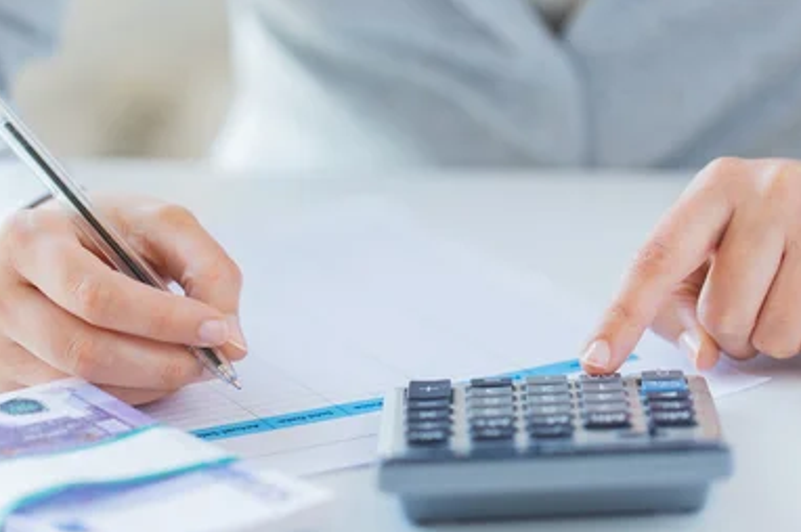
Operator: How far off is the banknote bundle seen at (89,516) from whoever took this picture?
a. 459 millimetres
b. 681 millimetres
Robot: b. 681 millimetres
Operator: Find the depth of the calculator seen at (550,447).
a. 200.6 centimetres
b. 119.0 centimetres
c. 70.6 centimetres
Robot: c. 70.6 centimetres
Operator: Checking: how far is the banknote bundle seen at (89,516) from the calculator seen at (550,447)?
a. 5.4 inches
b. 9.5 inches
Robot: a. 5.4 inches
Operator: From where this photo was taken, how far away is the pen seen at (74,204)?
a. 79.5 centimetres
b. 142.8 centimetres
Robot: a. 79.5 centimetres
